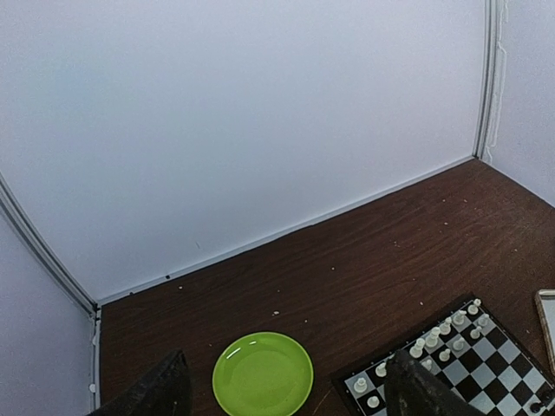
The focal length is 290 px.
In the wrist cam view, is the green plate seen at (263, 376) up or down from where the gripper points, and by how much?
29.4 cm down

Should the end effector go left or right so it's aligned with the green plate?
Left

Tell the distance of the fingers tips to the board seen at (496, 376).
~40.8 cm

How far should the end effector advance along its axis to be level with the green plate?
~19.6 cm

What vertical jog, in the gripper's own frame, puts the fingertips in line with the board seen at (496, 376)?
24.7 cm down

